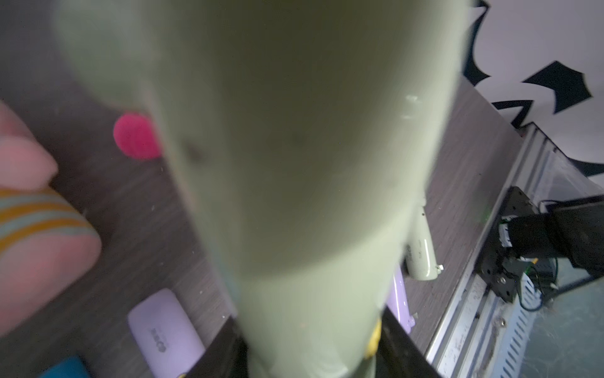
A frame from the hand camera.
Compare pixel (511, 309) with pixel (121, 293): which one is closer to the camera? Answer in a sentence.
Comparing pixel (511, 309) and pixel (121, 293), the smaller distance from the camera belongs to pixel (121, 293).
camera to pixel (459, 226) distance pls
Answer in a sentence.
From the lens, pixel (459, 226) is about 34.8 cm away.
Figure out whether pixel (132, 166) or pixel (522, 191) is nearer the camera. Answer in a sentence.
In the depth comparison of pixel (522, 191) and pixel (132, 166), the closer one is pixel (132, 166).
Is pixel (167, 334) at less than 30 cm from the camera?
yep
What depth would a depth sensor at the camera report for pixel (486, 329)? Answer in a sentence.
The z-distance from the camera to pixel (486, 329) is 30.3 cm.
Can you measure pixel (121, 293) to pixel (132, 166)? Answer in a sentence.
The actual distance between pixel (121, 293) and pixel (132, 166) is close to 12.5 cm.
